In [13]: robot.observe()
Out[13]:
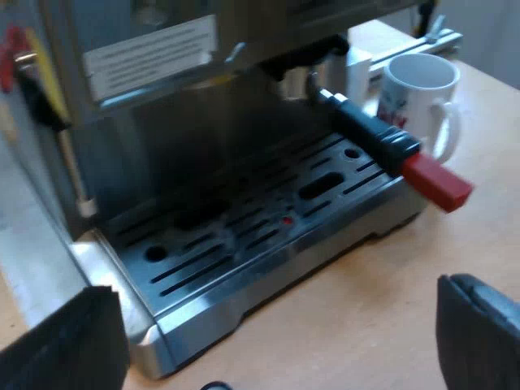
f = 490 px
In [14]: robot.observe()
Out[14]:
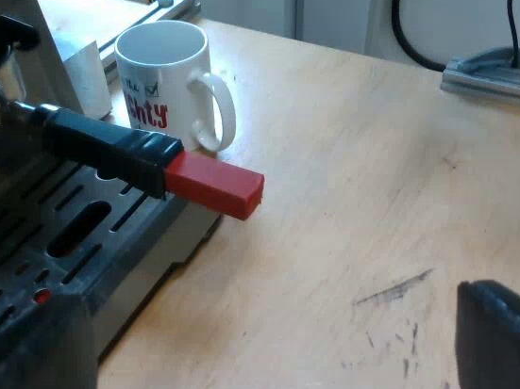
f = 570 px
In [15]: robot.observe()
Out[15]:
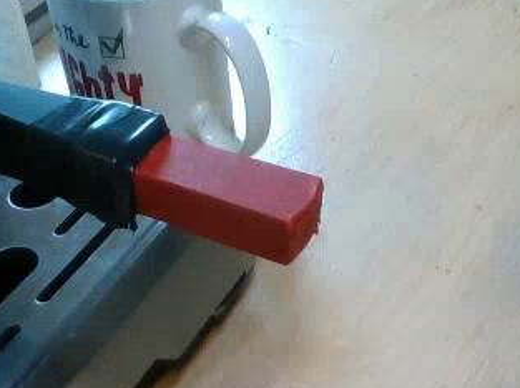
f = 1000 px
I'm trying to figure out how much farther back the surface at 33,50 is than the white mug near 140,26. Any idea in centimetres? about 14.4 cm
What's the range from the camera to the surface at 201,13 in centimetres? about 47.9 cm
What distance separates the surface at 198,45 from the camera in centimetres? about 48.6 cm
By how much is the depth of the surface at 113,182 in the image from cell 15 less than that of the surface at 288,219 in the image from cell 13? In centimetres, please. 17.1 cm
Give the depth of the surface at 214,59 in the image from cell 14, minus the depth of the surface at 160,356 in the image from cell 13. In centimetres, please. 30.0 cm
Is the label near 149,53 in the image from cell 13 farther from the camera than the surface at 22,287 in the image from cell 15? no
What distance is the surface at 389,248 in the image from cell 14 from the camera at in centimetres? about 44.6 cm
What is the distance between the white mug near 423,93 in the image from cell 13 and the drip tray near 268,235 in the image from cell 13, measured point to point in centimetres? about 24.2 cm
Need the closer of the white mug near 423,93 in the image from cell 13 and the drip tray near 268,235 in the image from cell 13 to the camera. the drip tray
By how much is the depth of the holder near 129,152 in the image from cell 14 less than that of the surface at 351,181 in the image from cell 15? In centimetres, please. 22.0 cm
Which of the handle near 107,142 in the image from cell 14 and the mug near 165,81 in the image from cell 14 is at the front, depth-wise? the handle
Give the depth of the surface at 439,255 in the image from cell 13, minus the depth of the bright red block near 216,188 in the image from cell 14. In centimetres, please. 20.9 cm
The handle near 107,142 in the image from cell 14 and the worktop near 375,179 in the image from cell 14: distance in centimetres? about 28.1 cm
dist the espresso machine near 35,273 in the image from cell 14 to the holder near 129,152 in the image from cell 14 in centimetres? about 12.4 cm
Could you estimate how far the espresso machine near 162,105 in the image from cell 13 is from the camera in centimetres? about 40.3 cm
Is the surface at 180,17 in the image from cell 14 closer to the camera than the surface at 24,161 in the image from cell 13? no
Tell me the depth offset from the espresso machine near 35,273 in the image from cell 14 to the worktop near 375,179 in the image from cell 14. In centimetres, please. about 15.1 cm
